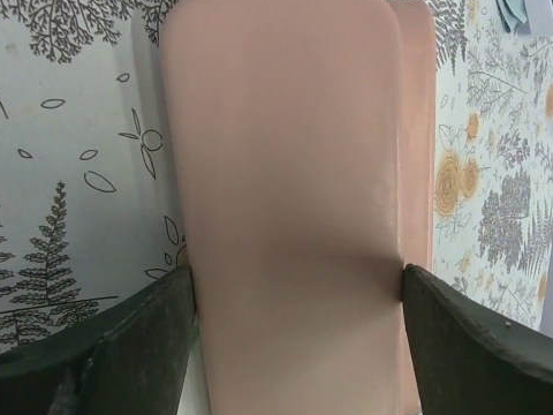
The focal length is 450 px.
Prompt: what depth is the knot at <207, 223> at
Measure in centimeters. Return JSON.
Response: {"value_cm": null}

